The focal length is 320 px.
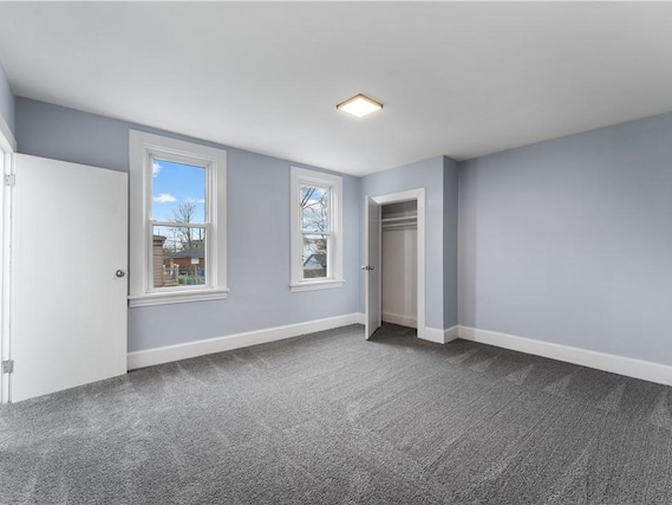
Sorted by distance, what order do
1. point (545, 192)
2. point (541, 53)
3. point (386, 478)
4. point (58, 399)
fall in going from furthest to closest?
point (545, 192) → point (58, 399) → point (541, 53) → point (386, 478)

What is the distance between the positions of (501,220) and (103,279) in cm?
428

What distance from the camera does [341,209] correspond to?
505cm

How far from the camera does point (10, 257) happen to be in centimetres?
252

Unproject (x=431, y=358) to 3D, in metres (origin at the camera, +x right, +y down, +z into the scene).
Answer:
(1.04, 1.16, 3.53)

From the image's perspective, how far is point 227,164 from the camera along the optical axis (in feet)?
12.5

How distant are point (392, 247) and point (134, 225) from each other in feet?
12.2

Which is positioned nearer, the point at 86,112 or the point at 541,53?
the point at 541,53

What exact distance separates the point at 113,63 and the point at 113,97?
569 mm

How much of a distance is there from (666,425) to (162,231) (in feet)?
14.6

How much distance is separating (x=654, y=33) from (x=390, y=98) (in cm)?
159

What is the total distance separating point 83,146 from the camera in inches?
115

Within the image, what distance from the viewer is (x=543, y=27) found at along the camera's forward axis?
179 cm

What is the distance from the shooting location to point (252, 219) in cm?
404

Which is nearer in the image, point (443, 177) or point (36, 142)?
point (36, 142)

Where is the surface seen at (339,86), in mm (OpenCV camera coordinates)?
(29, -1247, 2449)

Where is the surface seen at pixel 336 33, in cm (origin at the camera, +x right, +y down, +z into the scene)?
(0, -125, 186)

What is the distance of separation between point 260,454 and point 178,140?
3.07m

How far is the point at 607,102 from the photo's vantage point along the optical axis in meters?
2.67

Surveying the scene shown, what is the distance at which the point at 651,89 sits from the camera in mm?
2463

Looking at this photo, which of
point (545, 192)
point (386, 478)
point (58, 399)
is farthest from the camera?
point (545, 192)

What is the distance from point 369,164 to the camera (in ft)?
15.2
